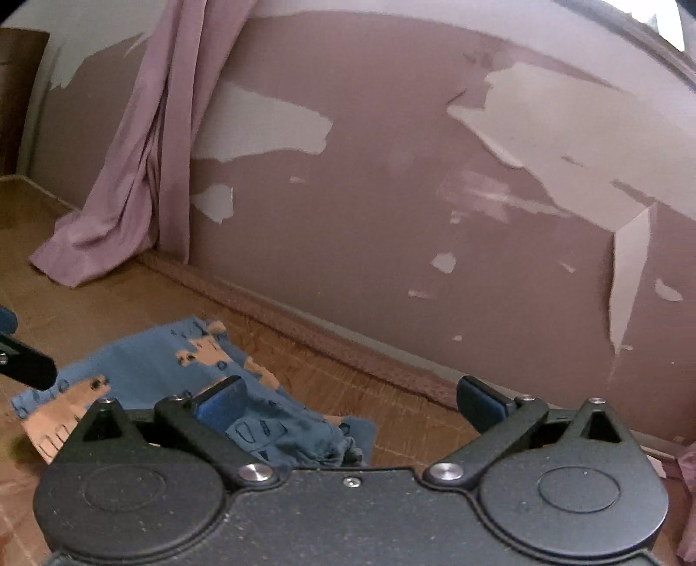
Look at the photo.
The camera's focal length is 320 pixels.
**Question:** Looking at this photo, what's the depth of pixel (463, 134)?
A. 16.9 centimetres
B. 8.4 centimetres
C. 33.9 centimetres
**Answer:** C. 33.9 centimetres

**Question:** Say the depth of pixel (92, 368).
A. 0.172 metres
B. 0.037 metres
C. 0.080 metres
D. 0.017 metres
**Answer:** A. 0.172 metres

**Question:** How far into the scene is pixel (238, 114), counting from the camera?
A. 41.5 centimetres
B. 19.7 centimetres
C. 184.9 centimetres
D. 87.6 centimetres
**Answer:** A. 41.5 centimetres

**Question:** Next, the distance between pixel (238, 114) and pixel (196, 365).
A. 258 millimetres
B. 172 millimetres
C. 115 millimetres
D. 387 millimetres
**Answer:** D. 387 millimetres

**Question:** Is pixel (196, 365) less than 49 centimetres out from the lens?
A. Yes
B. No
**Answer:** A. Yes

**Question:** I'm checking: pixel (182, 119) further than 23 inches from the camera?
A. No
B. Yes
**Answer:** A. No

